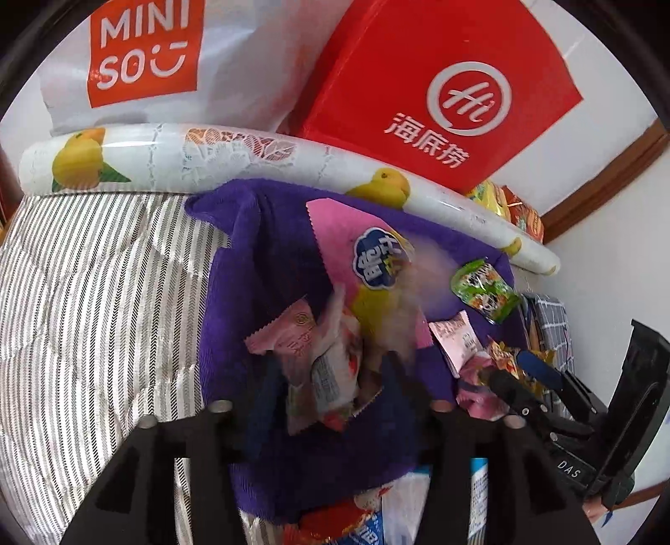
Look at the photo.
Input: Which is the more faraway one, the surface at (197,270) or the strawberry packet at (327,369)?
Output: surface at (197,270)
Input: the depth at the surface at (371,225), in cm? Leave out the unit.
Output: 15.4
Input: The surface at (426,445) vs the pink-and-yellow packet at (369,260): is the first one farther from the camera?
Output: No
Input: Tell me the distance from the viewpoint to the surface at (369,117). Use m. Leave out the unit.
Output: 0.184
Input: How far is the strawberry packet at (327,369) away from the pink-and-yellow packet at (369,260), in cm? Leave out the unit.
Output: 6.5
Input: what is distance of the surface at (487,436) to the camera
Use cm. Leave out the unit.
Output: 6.5
